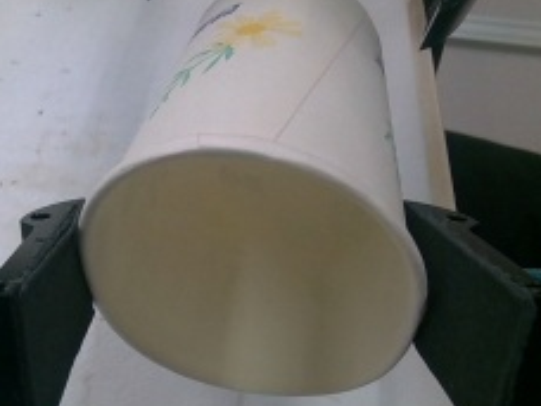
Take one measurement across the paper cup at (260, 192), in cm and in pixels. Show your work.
True span: about 5.3 cm
Opposite edges: (82, 227), (394, 166)
Apparent span = sqrt((394 - 82)^2 + (227 - 166)^2) = 318 px
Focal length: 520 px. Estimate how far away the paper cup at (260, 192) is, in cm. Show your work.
Distance from the camera = focal length * true span / apparent span = 520 * 5.3 / 318 = 8.7 cm
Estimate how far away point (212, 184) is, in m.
0.079
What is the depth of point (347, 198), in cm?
7.5
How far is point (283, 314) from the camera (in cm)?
9.0
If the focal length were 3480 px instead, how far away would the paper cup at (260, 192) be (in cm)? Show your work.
Distance from the camera = focal length * true span / apparent span = 3480 * 5.3 / 318 = 58.0 cm
